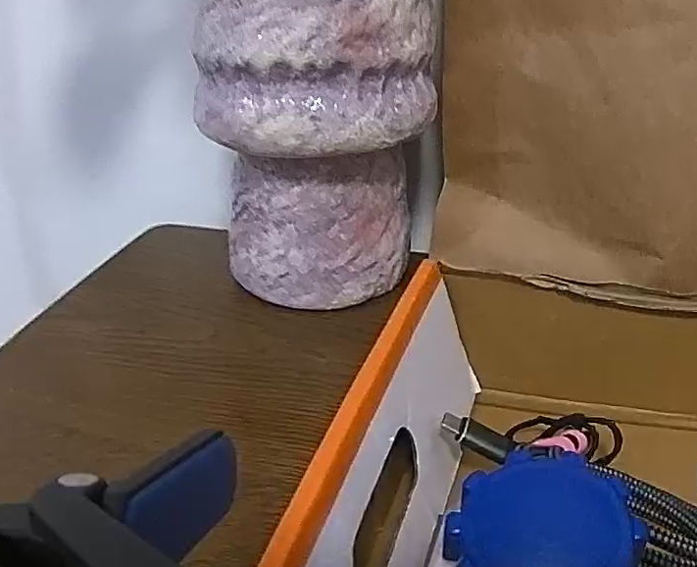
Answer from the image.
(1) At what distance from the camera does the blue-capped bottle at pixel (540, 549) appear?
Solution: 0.172 meters from the camera.
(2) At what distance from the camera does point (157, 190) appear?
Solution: 0.559 meters from the camera.
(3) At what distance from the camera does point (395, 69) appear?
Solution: 0.354 meters from the camera.
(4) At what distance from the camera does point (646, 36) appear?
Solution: 0.330 meters from the camera.
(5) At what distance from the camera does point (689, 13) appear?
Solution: 0.318 meters from the camera.
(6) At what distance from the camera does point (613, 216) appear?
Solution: 0.369 meters from the camera.
